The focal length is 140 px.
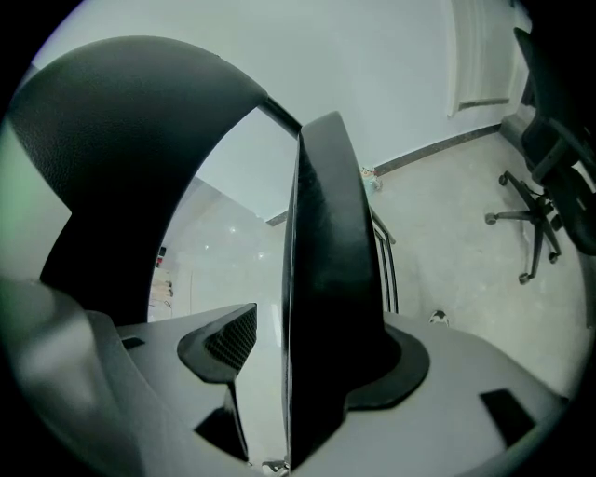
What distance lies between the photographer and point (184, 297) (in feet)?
5.09

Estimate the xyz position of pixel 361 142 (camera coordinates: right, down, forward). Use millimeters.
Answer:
(321, -487, 610)

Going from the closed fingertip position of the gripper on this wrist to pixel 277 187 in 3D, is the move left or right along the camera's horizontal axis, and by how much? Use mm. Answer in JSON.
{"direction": "left", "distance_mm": 121}

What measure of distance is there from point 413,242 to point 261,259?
1.05 m

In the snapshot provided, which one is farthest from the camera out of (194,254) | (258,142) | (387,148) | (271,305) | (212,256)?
(194,254)

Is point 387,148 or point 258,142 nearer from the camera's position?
point 258,142

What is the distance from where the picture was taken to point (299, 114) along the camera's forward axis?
0.46m

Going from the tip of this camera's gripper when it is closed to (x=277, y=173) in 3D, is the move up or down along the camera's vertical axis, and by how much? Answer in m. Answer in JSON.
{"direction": "up", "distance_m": 0.388}

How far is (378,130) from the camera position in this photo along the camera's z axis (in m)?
0.56

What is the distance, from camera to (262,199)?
0.85 meters

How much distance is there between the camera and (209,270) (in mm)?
1410

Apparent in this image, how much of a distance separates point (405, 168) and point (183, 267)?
9.556ft

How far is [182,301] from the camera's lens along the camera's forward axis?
61.26 inches

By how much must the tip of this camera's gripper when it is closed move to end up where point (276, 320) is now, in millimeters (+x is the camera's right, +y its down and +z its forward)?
(-154, 521, 761)

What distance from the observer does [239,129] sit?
0.47 meters

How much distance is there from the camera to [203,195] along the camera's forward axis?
190.4 cm

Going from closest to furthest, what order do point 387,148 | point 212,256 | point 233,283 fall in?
1. point 387,148
2. point 233,283
3. point 212,256

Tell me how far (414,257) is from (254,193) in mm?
979

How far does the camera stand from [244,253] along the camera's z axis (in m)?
1.21

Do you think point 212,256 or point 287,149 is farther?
point 212,256

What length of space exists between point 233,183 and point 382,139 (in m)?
0.84

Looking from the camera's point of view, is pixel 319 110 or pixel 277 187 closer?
pixel 319 110

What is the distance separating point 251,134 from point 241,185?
29.8cm

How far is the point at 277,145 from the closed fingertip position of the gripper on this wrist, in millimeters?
668

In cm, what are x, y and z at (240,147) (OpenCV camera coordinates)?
(-26.4, -39.6, 53.9)

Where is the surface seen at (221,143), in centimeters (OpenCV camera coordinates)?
(-34.1, -40.1, 49.7)

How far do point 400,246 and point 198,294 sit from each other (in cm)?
201.7
